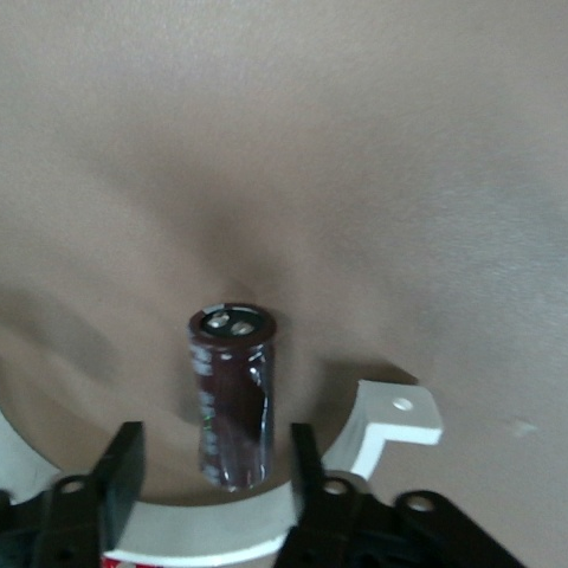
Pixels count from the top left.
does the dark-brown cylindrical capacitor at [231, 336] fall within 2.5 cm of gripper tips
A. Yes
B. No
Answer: B
